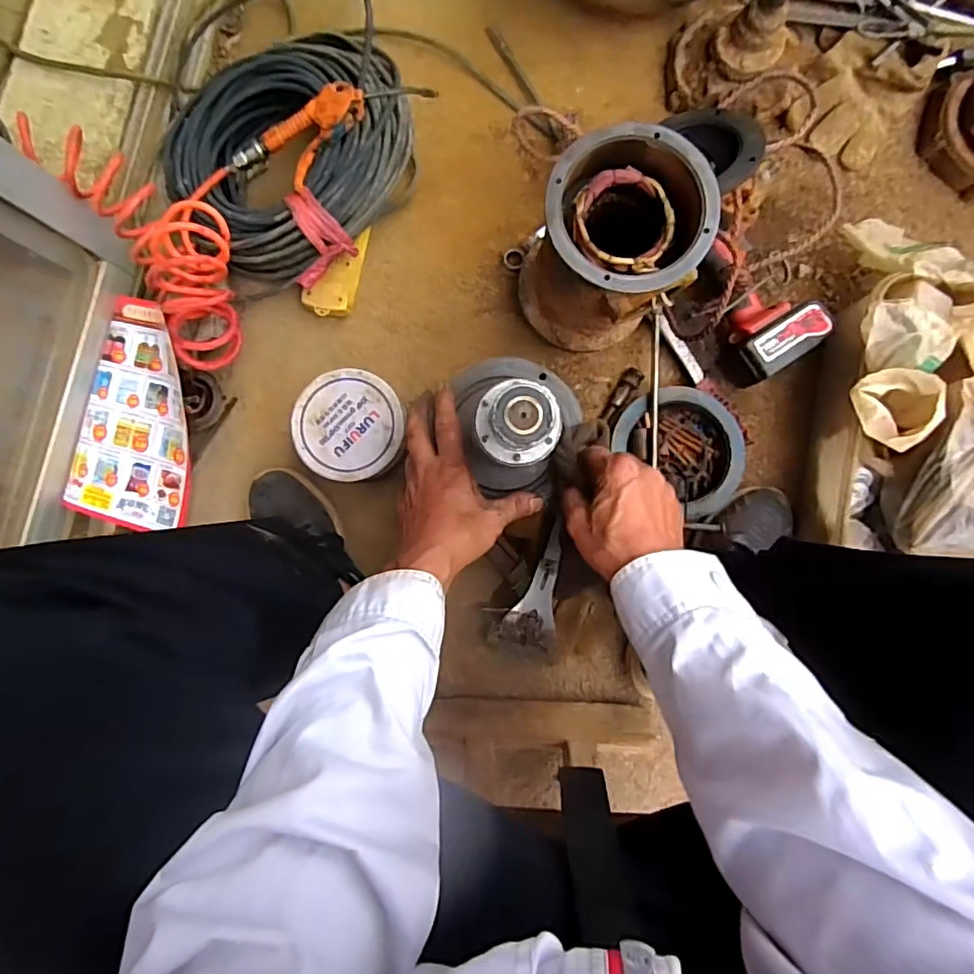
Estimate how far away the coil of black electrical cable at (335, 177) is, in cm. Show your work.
Opposite edges: (173, 201), (359, 39)
Actual size ≈ 28.5 cm
Size in pixels = √((359 − 173)² + (201 − 39)²) = 247 px
Focal length ≈ 580 px
Depth = focal length × actual size ÷ size in pixels = 580 × 28.5 ÷ 247 = 66.9 cm
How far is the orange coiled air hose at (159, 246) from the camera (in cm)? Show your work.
Opposite edges: (76, 126), (231, 364)
Actual size ≈ 32.1 cm
Size in pixels = √((231 − 76)² + (364 − 126)²) = 284 px
Depth = focal length × actual size ÷ size in pixels = 580 × 32.1 ÷ 284 = 65.6 cm
